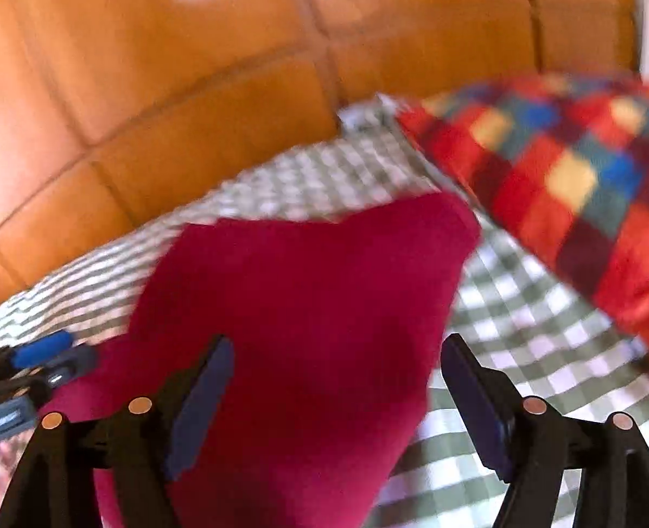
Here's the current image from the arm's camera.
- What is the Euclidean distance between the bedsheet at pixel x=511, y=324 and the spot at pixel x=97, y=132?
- 0.559m
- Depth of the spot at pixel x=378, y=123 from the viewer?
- 0.438m
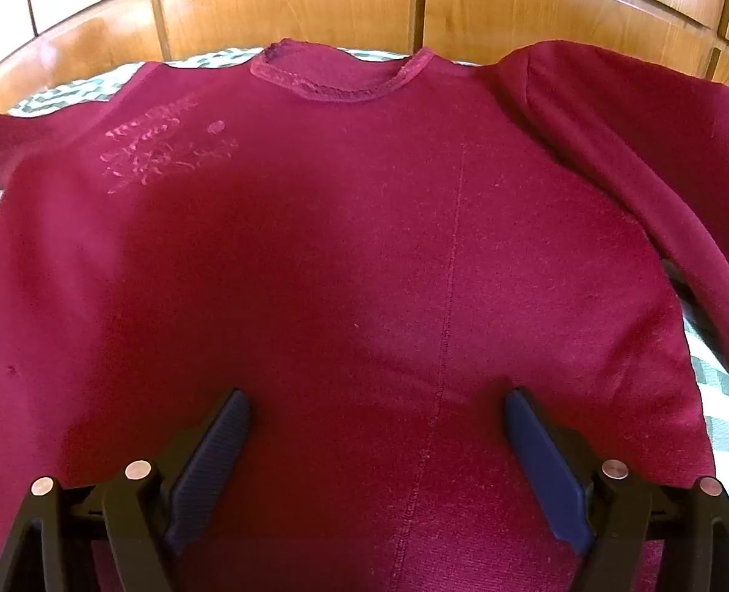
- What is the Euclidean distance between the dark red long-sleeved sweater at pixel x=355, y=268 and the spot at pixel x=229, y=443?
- 0.077m
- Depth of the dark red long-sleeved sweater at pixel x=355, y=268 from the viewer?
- 0.140m
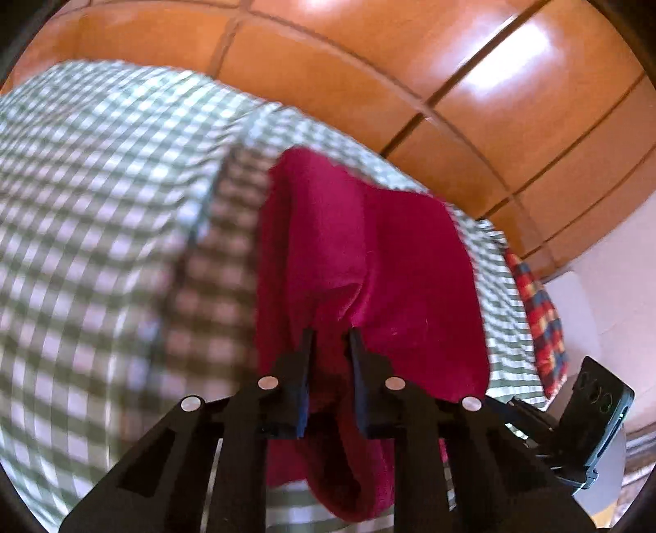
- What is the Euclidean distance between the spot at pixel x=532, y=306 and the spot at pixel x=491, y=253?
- 0.190m
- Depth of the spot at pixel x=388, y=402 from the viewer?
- 0.072m
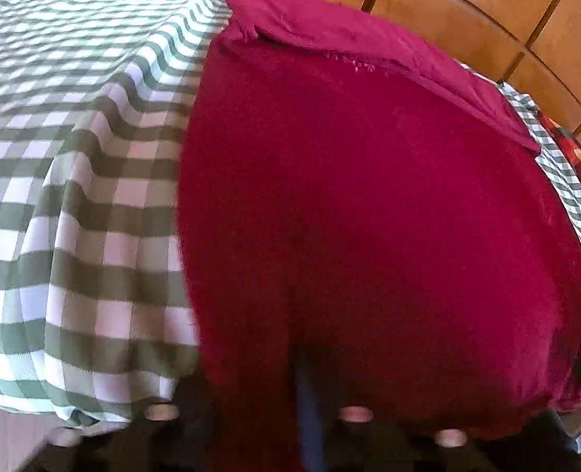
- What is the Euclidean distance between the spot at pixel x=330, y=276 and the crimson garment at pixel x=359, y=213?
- 0.038m
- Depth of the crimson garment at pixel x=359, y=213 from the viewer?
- 0.151m
